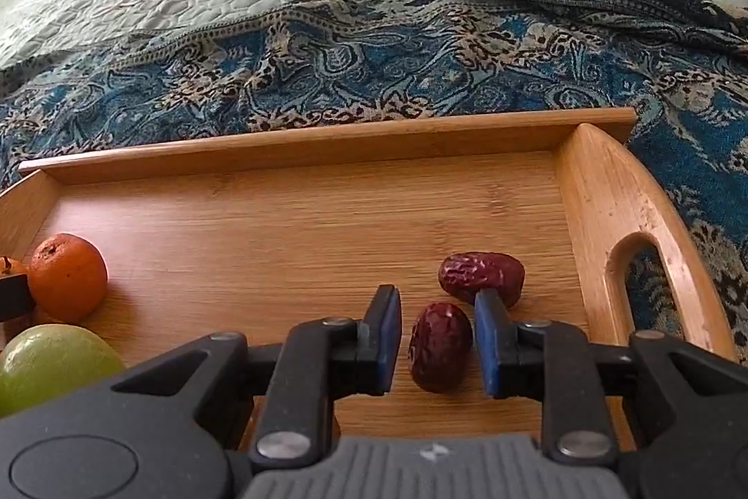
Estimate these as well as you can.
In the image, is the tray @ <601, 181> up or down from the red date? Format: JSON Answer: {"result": "up"}
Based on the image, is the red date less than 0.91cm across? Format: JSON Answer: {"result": false}
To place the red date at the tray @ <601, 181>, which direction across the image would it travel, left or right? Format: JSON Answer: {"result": "right"}
